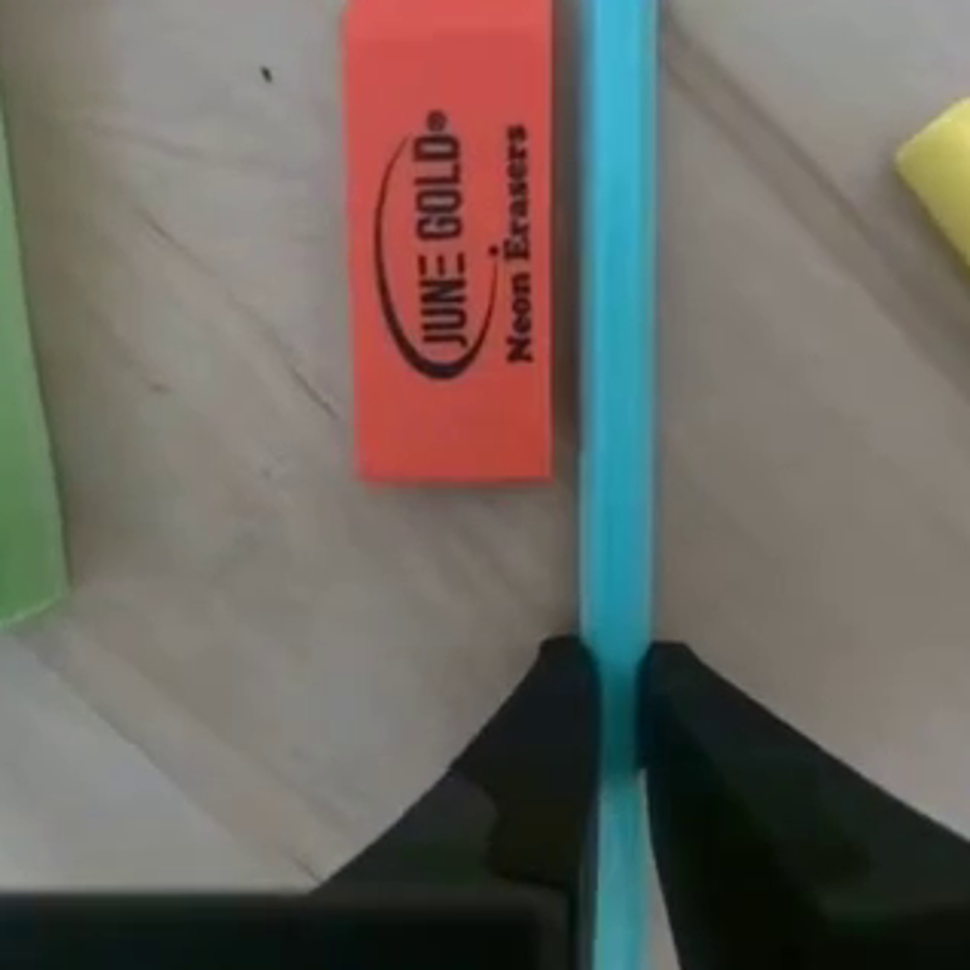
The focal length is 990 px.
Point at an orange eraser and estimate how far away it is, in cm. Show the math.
Location: (446, 38)
Endpoints: (352, 227), (550, 227)
Apparent size = 550 - 352 = 198 px
Physical size ≈ 1.9 cm
Depth = focal length * physical size / apparent size = 990 * 1.9 / 198 = 9.5 cm
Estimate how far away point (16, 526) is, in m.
0.096
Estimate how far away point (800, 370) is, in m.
0.098
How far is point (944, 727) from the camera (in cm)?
10.3
